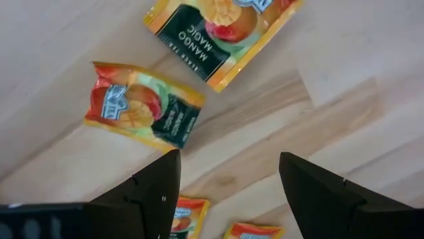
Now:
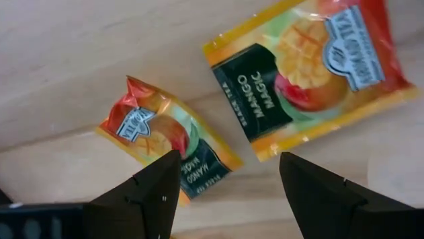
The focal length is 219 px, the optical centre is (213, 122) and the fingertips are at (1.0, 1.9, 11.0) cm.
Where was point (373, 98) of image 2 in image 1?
[275, 15]
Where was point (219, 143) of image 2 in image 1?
[183, 89]
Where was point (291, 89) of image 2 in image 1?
[218, 29]
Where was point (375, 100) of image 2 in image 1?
[279, 16]
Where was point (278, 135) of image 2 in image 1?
[224, 69]
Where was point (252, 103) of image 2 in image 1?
[195, 51]
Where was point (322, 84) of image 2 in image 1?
[238, 17]
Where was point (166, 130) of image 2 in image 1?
[140, 97]
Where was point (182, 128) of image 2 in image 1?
[151, 90]
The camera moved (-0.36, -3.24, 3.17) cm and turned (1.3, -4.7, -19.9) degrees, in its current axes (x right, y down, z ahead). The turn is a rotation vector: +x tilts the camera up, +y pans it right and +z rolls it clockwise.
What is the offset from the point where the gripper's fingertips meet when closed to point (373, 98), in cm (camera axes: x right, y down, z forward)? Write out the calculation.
Match in image 1: (275, 15)
Lens distortion: small
Corrected for the turn = (275, 15) rotated by (-1.3, 4.7, 19.9) degrees = (327, 49)
Disparity in y = 49 - 98 = -49 px
Pixels from centre = 49 - 122 = -73 px
Depth = (focal length × move down - pixels from centre × move ahead) / disparity = (219 × (-3.24) - (-73) × 3.17) / (-49) = (-709.56 - (-231.41)) / (-49) = -478.15 / (-49) = 9.8 cm
Right of the camera ≈ 7.3 cm
Down from the camera ≈ -1.1 cm
From the fingertips = (right, down, depth) - fingertips = (7.3, -1.1, 9.8) - (1.0, 1.9, 11.0) = (6.3, -3.0, -1.2) cm
Between the fingers? no
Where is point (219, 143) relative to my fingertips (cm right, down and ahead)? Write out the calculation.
Match in image 1: (183, 89)
Lens distortion: small
Corrected for the turn = (183, 89) rotated by (-1.3, 4.7, 19.9) degrees = (213, 89)
Disparity in y = 89 - 143 = -54 px
Pixels from centre = 89 - 122 = -33 px
Depth = (focal length × move down - pixels from centre × move ahead) / disparity = (219 × (-3.24) - (-33) × 3.17) / (-54) = (-709.56 - (-104.61)) / (-54) = -604.95 / (-54) = 11.2 cm
Right of the camera = (x - centre x) × depth / focal length = (219 - 213) × 11.2 / 219 = 0.3 cm
Down from the camera = (y - centre y) × depth / focal length = (143 - 122) × 11.2 / 219 = 1.1 cm
From the fingertips = (right, down, depth) - fingertips = (0.3, 1.1, 11.2) - (1.0, 1.9, 11.0) = (-0.7, -0.8, 0.2) cm
Between the fingers? maybe
